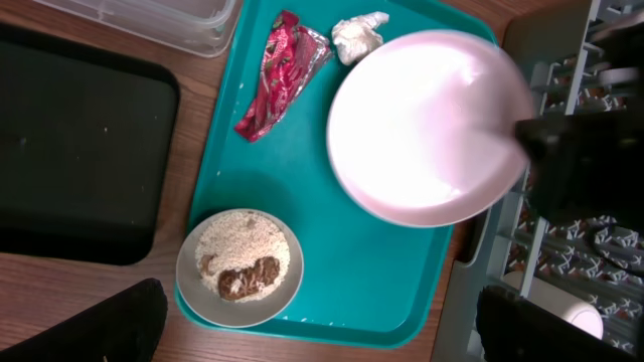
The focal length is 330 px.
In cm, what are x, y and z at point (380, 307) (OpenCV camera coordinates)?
(7.2, 15.8, 41.1)

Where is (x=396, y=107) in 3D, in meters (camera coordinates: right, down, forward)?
(0.071, -0.072, 0.313)

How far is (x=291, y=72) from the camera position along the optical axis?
331 mm

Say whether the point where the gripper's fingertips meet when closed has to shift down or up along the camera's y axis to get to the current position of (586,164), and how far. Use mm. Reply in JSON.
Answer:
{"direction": "up", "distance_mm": 45}

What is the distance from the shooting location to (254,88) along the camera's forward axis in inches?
13.44

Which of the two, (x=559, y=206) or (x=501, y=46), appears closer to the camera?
(x=559, y=206)

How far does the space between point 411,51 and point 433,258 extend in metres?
0.254

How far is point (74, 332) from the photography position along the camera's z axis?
0.205 feet

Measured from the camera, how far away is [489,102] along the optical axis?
1.020ft

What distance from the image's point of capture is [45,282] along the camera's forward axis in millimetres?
318

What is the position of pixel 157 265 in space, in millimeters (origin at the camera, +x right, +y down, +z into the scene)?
(-174, 88, 341)

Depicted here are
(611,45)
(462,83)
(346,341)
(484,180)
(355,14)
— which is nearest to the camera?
(611,45)

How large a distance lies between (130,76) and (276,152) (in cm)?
15.8

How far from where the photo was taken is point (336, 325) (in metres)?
0.399

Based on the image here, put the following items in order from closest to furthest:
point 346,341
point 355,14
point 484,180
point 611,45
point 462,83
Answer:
point 611,45
point 462,83
point 484,180
point 355,14
point 346,341

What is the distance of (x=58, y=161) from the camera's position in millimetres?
308

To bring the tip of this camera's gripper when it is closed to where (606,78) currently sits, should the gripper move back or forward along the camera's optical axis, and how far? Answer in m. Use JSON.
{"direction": "forward", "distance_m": 0.105}

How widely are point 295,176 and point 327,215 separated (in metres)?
0.059

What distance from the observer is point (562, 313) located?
1.089ft

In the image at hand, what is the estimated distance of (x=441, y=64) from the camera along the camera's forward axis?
0.984ft

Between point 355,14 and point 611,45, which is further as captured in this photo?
point 355,14

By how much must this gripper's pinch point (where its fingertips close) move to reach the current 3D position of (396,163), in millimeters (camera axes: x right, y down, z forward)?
(74, -52, 230)

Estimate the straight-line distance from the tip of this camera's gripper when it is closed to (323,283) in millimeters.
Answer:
305

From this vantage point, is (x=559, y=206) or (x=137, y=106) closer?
(x=559, y=206)

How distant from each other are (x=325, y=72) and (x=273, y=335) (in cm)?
29.8

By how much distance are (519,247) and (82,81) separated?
1.568 feet

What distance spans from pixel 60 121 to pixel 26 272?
0.150 metres
